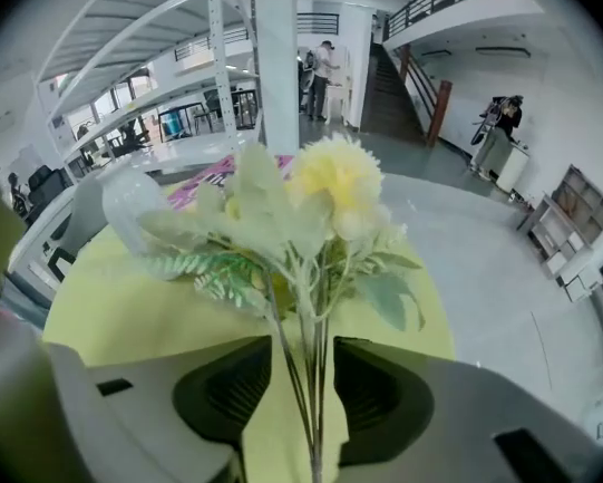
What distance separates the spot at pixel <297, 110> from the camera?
1.05 m.
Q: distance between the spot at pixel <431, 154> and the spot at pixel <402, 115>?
1.22 m.
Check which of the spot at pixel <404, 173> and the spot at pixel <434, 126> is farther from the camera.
The spot at pixel <434, 126>.
